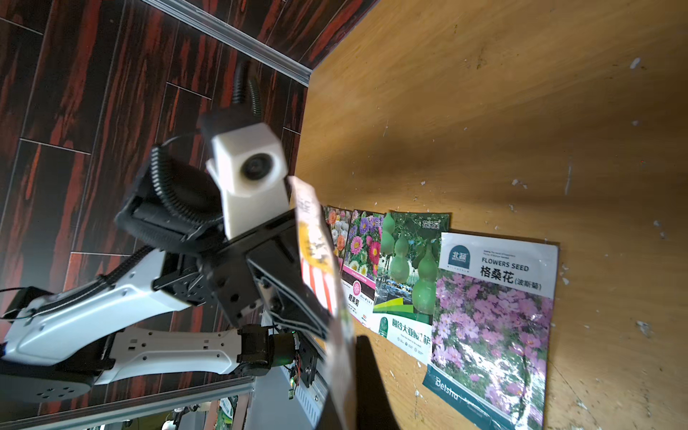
### Depth of the surface at 349,148 from the viewer, in meters?
0.526

### Identify whichever of the surface at 330,25 and the surface at 494,398 lies farther from the camera.
surface at 330,25

### Of the surface at 455,176 and the surface at 275,22, which is a longer way from the camera?
surface at 275,22

### Compare the depth of the surface at 490,28 and the surface at 542,344. Which is farther?
surface at 490,28

### If I drew a straight line from the surface at 542,344 to the surface at 490,28, how long would it be, in meters?
0.328

### How far is the surface at 275,22 away from the surface at 494,398, in meters?
0.878

